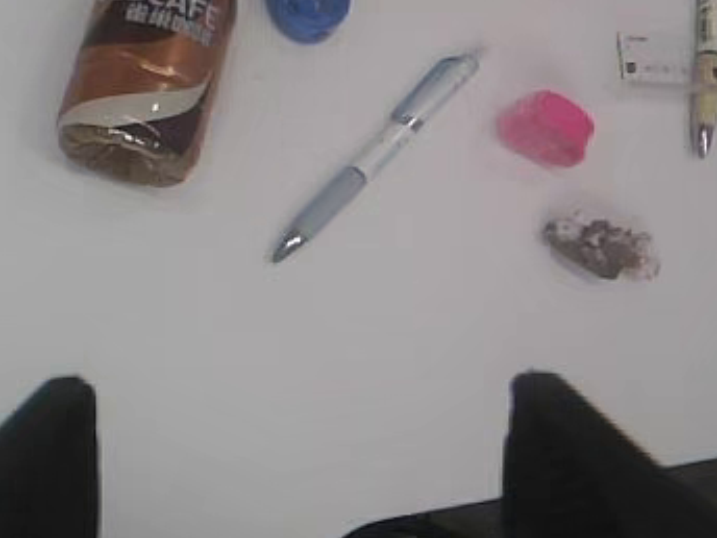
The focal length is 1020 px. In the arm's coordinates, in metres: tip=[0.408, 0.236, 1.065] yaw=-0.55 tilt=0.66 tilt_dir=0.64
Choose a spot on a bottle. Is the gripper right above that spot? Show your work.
Bottle: pixel (153, 30)
Where the gripper would land: (77, 429)
Gap right in the picture ~ 0.015 m
Gap up in the picture ~ 0.150 m
Picture right, in the arm's axes = (cos(yaw), sin(yaw)) = (cos(-0.55), sin(-0.55)) = (0.853, -0.523)
Picture up, in the arm's axes = (-sin(yaw), cos(yaw)) = (0.523, 0.853)
Move = gap right * picture right + gap up * picture up = 0.015 * (0.853, -0.523) + 0.150 * (0.523, 0.853) = (0.091, 0.120) m
Target = tip + move = (0.408, 0.236) + (0.091, 0.120) = (0.499, 0.356) m
Distance to move = sqrt(0.091**2 + 0.120**2) = 0.151 m
Lined up (within 0.02 m)? 0.151 >= 0.02, so no
